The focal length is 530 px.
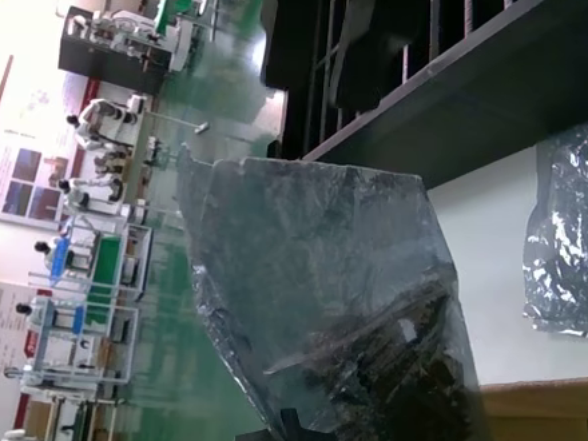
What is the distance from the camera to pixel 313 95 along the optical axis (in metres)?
0.647

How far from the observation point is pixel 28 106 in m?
6.550

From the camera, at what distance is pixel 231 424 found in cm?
272.2

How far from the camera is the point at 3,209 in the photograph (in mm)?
6146
